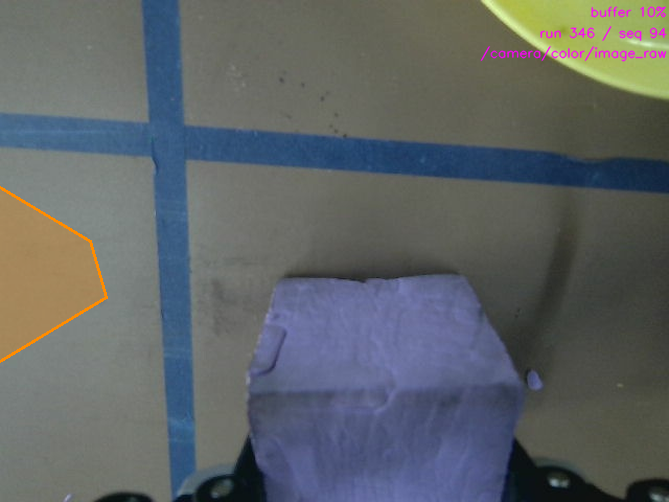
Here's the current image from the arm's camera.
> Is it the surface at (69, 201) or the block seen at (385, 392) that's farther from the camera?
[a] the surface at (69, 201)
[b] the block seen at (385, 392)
[a] the surface at (69, 201)
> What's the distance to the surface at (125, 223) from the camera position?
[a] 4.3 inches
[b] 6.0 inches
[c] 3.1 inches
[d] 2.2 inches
[b] 6.0 inches
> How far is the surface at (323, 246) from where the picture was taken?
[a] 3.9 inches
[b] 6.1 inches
[b] 6.1 inches
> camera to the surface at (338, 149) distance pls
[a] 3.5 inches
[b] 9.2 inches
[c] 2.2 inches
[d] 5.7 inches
[d] 5.7 inches
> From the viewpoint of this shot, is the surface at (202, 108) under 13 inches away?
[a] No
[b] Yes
[b] Yes
